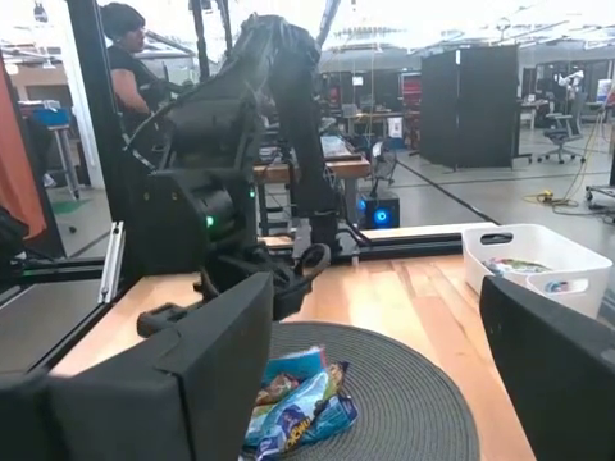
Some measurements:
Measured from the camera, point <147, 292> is 0.727 m away.
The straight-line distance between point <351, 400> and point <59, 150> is 4.420 m.
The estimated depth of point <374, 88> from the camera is 4.938 m.
